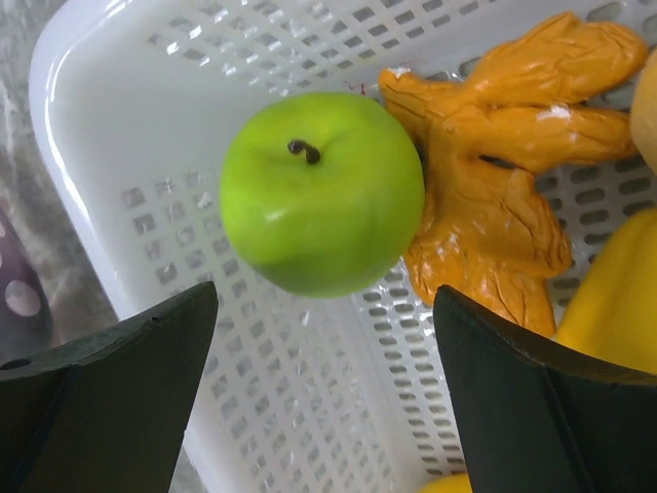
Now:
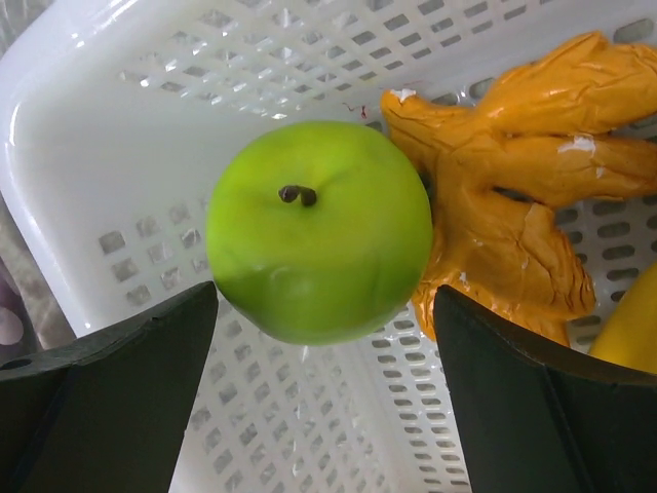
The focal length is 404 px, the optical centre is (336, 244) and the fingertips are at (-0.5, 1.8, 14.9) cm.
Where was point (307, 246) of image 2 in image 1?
[311, 196]
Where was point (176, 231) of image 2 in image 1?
[190, 194]
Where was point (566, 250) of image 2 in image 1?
[545, 210]
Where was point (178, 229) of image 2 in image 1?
[192, 192]
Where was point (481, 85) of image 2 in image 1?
[470, 64]
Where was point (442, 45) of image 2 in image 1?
[434, 25]
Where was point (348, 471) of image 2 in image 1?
[350, 442]
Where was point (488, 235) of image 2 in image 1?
[475, 198]
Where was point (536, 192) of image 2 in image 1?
[517, 158]
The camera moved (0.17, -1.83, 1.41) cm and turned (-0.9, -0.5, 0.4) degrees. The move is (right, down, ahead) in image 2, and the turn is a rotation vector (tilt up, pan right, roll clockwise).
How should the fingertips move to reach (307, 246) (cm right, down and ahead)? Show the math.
Match in image 1: (311, 196)
Lens distortion: small
Without the rotation = (311, 196) rotated by (0.9, 0.5, -0.4) degrees = (314, 190)
Shift in y = 190 - 246 = -56 px
Pixels from centre = 190 - 244 = -54 px
Depth = (focal length × move down - pixels from centre × move ahead) / shift = (404 × (-1.83) - (-54) × 1.41) / (-56) = (-739.32 - (-76.14)) / (-56) = -663.18 / (-56) = 11.8 cm
Right of the camera = (x - centre x) × depth / focal length = (307 - 336) × 11.8 / 404 = -0.8 cm
Down from the camera = (y - centre y) × depth / focal length = (246 - 244) × 11.8 / 404 = 0.1 cm
Offset = (right, down, depth) - fingertips = (-0.8, 0.1, 11.8) - (-0.5, 1.8, 14.9) = (-0.3, -1.7, -3.1) cm
Is that point where the fingertips would close? no
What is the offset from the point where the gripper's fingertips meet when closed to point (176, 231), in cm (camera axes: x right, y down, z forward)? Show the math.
Match in image 1: (190, 194)
Lens distortion: small
Without the rotation = (190, 194) rotated by (0.9, 0.5, -0.4) degrees = (193, 189)
Shift in y = 189 - 231 = -42 px
Pixels from centre = 189 - 244 = -55 px
Depth = (focal length × move down - pixels from centre × move ahead) / shift = (404 × (-1.83) - (-55) × 1.41) / (-42) = (-739.32 - (-77.55)) / (-42) = -661.77 / (-42) = 15.8 cm
Right of the camera = (x - centre x) × depth / focal length = (176 - 336) × 15.8 / 404 = -6.3 cm
Down from the camera = (y - centre y) × depth / focal length = (231 - 244) × 15.8 / 404 = -0.5 cm
Offset = (right, down, depth) - fingertips = (-6.3, -0.5, 15.8) - (-0.5, 1.8, 14.9) = (-5.8, -2.3, 0.9) cm
Is that point where the fingertips would close? no
